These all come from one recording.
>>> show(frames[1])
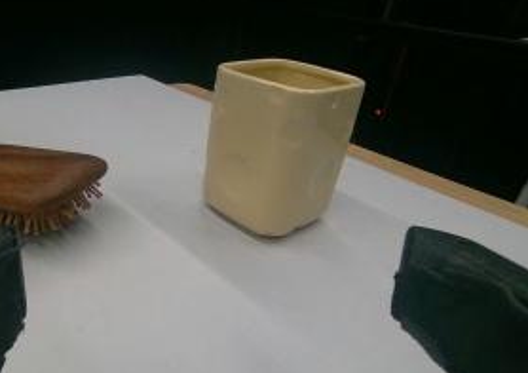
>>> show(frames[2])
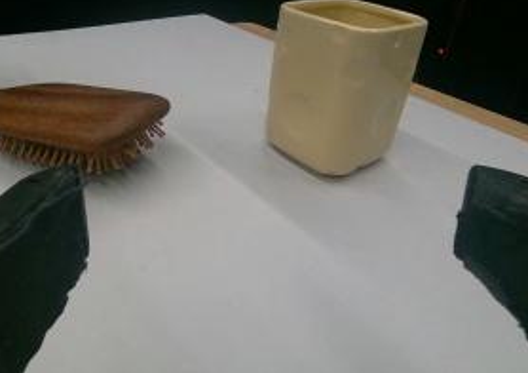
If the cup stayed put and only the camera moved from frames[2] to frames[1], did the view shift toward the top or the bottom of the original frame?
The top

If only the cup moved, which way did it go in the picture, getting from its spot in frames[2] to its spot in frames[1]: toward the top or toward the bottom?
Toward the bottom

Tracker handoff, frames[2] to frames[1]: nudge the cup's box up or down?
Down

